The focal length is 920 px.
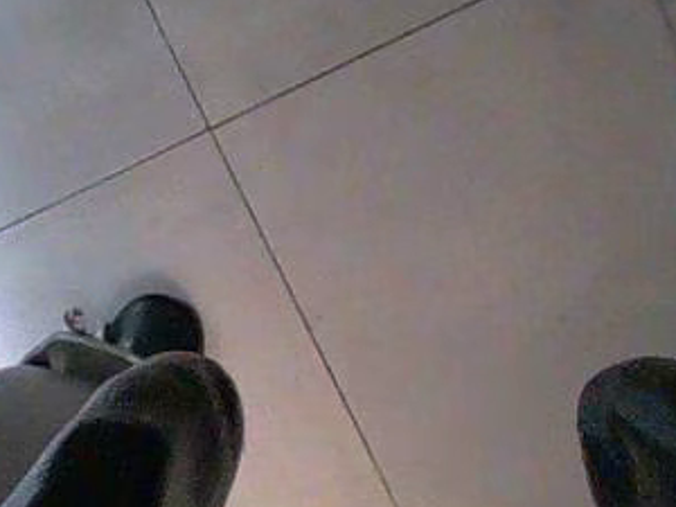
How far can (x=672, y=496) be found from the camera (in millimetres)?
78

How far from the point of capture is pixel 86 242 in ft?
2.034

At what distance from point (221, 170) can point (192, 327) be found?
110 millimetres

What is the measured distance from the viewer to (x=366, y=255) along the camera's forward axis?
0.644 meters

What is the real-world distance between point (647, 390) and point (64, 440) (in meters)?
0.055

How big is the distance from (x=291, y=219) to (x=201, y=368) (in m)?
0.539

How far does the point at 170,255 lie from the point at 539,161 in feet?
0.889

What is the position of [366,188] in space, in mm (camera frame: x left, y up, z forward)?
(-20, 45, 643)

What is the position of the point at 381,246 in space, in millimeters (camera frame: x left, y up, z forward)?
(-31, 4, 646)

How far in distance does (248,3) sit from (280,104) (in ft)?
0.233

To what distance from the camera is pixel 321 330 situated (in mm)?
642

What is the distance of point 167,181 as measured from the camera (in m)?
0.625

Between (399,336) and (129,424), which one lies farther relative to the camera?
(399,336)

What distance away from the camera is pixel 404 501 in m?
0.655

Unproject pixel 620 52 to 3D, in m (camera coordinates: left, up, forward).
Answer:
(-0.204, 0.144, 0.667)

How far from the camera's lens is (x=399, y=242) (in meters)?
0.647

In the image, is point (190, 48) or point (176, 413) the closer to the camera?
point (176, 413)

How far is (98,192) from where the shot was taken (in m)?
0.619

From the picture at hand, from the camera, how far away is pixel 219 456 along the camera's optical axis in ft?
0.316

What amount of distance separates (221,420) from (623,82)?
627mm

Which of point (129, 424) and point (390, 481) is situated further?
point (390, 481)
